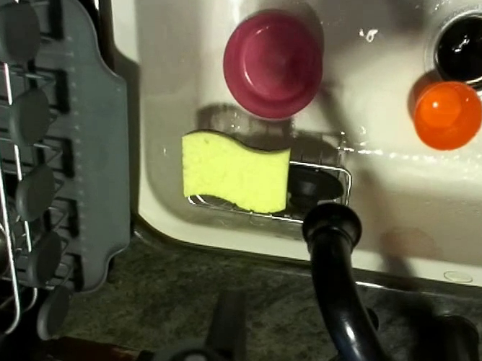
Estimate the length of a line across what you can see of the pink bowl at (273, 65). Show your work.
Actual size ≈ 12.1 cm
Edges: (222, 64), (322, 64)
Apparent size = 322 - 222 = 100 px
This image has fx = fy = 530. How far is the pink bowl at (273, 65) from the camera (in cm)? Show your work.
Depth = focal length × actual size / apparent size = 530 × 12.1 / 100 = 64.1 cm
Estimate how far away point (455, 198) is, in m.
0.696
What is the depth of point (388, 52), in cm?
65.1
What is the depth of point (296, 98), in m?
0.659
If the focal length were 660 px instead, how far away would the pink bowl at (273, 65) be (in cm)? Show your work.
Depth = focal length × actual size / apparent size = 660 × 12.1 / 100 = 79.9 cm
